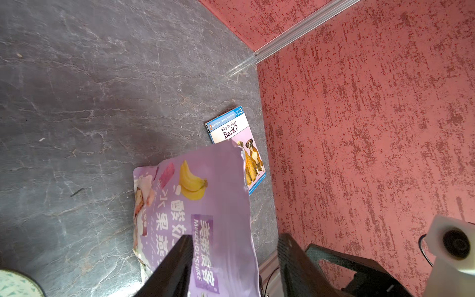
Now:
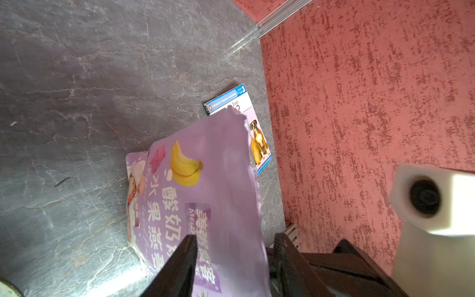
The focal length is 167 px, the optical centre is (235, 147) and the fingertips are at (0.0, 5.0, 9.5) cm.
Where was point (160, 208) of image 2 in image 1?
[168, 218]
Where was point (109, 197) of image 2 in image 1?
[117, 208]
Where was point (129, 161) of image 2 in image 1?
[136, 175]
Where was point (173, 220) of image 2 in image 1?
[179, 229]
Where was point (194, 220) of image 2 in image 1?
[198, 229]
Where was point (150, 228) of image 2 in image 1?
[158, 237]
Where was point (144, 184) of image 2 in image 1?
[153, 197]
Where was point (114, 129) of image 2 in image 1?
[125, 145]
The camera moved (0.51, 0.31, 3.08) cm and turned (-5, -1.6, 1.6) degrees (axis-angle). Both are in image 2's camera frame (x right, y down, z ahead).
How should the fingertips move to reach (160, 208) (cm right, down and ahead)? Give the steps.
Match in image 1: (168, 218)
Lens distortion: small
Without the rotation = (168, 218) rotated by (5, 1.6, -1.6) degrees = (177, 202)
Disparity in x = 177 - 160 = 17 px
Pixels from centre = 177 - 235 = -58 px
Depth = (focal length * move right - pixels from centre * move ahead) / disparity = (167 * 0.51 - (-58) * 3.08) / 17 = (85.17 - (-178.64)) / 17 = 263.81 / 17 = 15.5 cm
Right of the camera ≈ -6.9 cm
Down from the camera ≈ 5.3 cm
From the fingertips = (right, down, depth) - fingertips = (-6.9, 5.3, 15.5) - (0.0, 5.0, 9.5) = (-6.9, 0.3, 6.0) cm
Between the fingers? no
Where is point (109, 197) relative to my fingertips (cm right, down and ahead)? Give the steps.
Match in image 1: (117, 208)
Lens distortion: small
Without the rotation = (117, 208) rotated by (5, 1.6, -1.6) degrees = (128, 194)
Disparity in x = 128 - 109 = 19 px
Pixels from centre = 128 - 235 = -107 px
Depth = (focal length * move right - pixels from centre * move ahead) / disparity = (167 * 0.51 - (-107) * 3.08) / 19 = (85.17 - (-329.56)) / 19 = 414.73 / 19 = 21.8 cm
Right of the camera ≈ -16.4 cm
Down from the camera ≈ 6.1 cm
From the fingertips = (right, down, depth) - fingertips = (-16.4, 6.1, 21.8) - (0.0, 5.0, 9.5) = (-16.4, 1.1, 12.3) cm
Between the fingers? no
